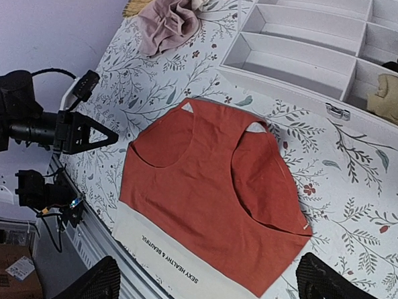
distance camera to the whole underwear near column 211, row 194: 12.1 inches
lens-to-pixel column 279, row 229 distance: 9.7 inches
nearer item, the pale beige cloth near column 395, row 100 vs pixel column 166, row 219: the pale beige cloth near column 395, row 100
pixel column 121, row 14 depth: 26.0 inches
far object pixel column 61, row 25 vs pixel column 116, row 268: pixel column 61, row 25
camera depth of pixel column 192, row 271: 11.7 inches
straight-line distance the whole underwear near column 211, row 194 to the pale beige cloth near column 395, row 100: 9.9 inches
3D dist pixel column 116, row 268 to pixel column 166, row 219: 9.9 inches
